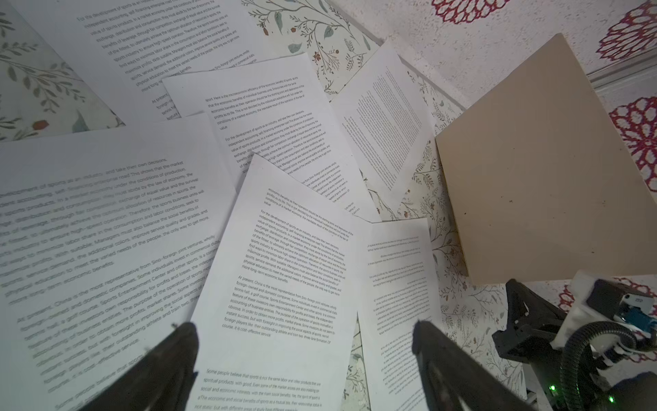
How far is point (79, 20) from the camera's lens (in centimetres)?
20.6

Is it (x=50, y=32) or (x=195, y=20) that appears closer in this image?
(x=50, y=32)

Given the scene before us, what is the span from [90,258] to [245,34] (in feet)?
0.94

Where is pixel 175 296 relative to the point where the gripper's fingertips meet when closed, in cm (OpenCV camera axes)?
(-12.3, 2.9, 11.6)

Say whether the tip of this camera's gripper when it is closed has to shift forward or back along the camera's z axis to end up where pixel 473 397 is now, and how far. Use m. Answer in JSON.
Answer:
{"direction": "back", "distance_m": 0.029}

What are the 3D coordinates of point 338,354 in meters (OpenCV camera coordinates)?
(0.037, 0.183, 0.297)

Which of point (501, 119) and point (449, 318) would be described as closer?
point (501, 119)

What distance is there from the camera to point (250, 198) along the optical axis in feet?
0.86

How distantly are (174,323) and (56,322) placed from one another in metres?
0.08

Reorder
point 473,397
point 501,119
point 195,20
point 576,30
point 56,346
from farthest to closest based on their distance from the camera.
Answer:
point 576,30 > point 501,119 > point 195,20 > point 56,346 > point 473,397

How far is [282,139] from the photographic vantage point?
0.30 metres

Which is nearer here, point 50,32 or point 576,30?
point 50,32

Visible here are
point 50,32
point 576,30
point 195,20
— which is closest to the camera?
point 50,32

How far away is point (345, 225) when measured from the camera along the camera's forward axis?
336 millimetres

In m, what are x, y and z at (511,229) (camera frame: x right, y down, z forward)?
(0.338, 0.041, 0.383)

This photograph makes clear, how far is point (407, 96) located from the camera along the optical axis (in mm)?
500

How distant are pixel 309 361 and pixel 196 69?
0.34 metres

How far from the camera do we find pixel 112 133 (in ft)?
0.67

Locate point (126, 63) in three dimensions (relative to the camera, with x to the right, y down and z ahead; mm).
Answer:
(-177, -126, 220)

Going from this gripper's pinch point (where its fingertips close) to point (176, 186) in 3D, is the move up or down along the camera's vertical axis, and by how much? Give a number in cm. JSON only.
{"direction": "up", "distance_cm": 6.7}

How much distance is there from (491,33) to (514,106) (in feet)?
0.80

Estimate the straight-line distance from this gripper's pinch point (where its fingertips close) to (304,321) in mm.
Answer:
201

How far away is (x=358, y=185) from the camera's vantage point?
0.37 metres

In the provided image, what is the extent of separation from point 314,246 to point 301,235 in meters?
0.02

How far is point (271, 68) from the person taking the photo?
1.025 feet

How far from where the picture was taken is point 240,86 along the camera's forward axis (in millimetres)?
282

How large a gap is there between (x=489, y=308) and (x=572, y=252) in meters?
0.30
